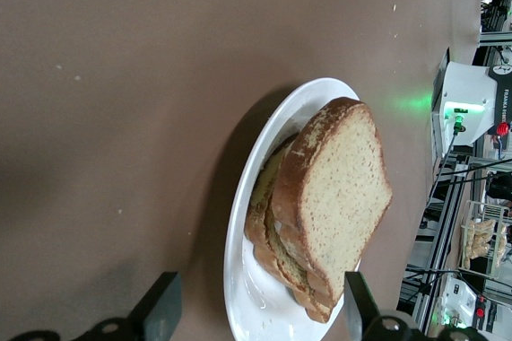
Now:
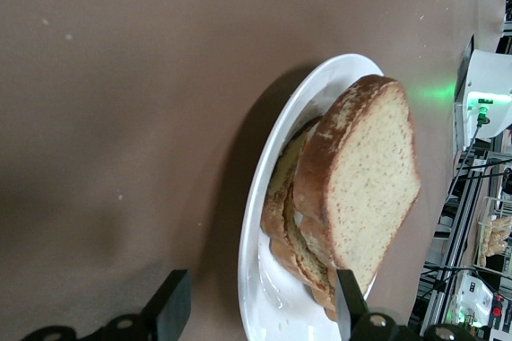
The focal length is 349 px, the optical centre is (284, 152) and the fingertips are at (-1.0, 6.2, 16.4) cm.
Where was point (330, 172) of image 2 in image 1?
[303, 185]
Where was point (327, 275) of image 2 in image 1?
[307, 277]
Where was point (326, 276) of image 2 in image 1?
[306, 279]
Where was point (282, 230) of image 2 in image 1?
[263, 237]
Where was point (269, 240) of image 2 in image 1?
[252, 246]
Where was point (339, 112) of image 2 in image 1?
[310, 133]
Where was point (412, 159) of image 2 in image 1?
[382, 170]
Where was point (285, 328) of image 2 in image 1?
[268, 327]
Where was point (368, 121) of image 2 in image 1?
[337, 139]
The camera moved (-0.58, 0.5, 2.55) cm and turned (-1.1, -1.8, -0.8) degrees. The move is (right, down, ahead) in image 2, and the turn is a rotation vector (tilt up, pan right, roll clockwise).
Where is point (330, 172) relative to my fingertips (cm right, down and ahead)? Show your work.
Same point in image 1: (303, 185)
Lens distortion: small
Corrected for the turn = (303, 185) rotated by (1.1, 1.8, 0.8) degrees = (314, 179)
Parallax in x = 314 - 330 = -16 px
Pixels from centre = 314 - 284 = 30 px
Depth = (focal length * move right - pixels from centre * move ahead) / parallax = (349 * (-0.58) - 30 * 2.55) / (-16) = (-202.42 - 76.5) / (-16) = -278.92 / (-16) = 17.4 cm
Right of the camera = (x - centre x) * depth / focal length = (330 - 284) * 17.4 / 349 = 2.3 cm
Down from the camera = (y - centre y) * depth / focal length = (172 - 152) * 17.4 / 349 = 1.0 cm
From the fingertips = (right, down, depth) - fingertips = (2.3, 1.0, 17.4) - (-1.0, 6.2, 16.4) = (3.3, -5.2, 1.0) cm
Would closing now pinch that exact spot? no
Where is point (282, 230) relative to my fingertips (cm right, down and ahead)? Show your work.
Same point in image 1: (263, 237)
Lens distortion: small
Corrected for the turn = (263, 237) rotated by (1.1, 1.8, 0.8) degrees = (273, 230)
Parallax in x = 273 - 282 = -9 px, too small to triangulate
Depth by eye ~ 20.4 cm
Right of the camera = (x - centre x) * depth / focal length = (282 - 284) * 20.4 / 349 = -0.1 cm
Down from the camera = (y - centre y) * depth / focal length = (230 - 152) * 20.4 / 349 = 4.6 cm
From the fingertips = (right, down, depth) - fingertips = (-0.1, 4.6, 20.4) - (-1.0, 6.2, 16.4) = (0.9, -1.6, 4.0) cm
Would closing now pinch that exact spot? no
